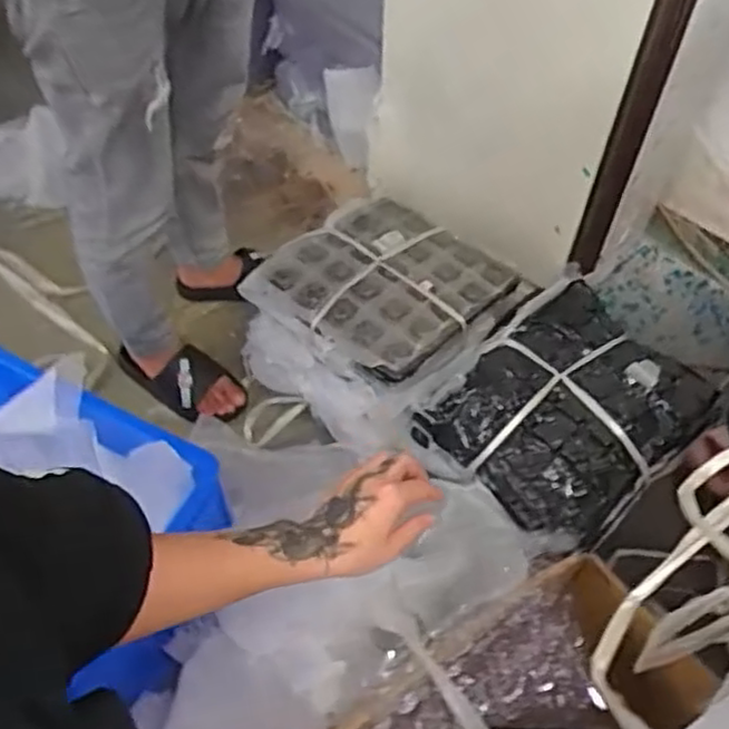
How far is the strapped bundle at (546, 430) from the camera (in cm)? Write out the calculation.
Opposite edges: (677, 360), (519, 526)
Physical size ~ 34.1 cm
Size in the image = sqrt((677 - 519)**2 + (526 - 360)**2) = 229 px
Focal length ~ 760 px
Depth = focal length * physical size / size in the image = 760 * 34.1 / 229 = 113.2 cm
